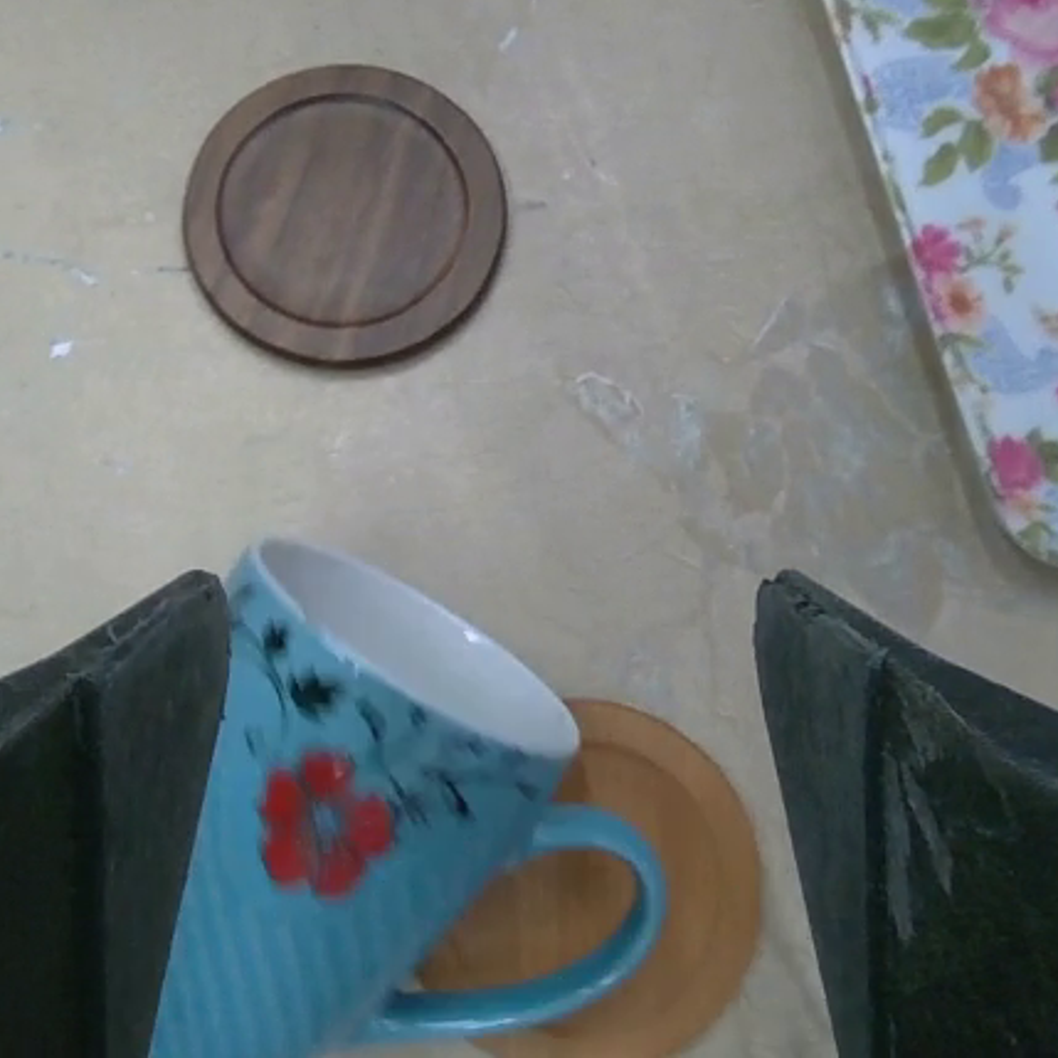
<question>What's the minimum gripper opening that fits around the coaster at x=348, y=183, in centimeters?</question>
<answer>8.8 cm</answer>
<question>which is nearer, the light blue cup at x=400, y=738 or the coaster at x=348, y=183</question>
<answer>the light blue cup</answer>
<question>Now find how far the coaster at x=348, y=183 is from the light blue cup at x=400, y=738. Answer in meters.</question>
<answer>0.168 m</answer>
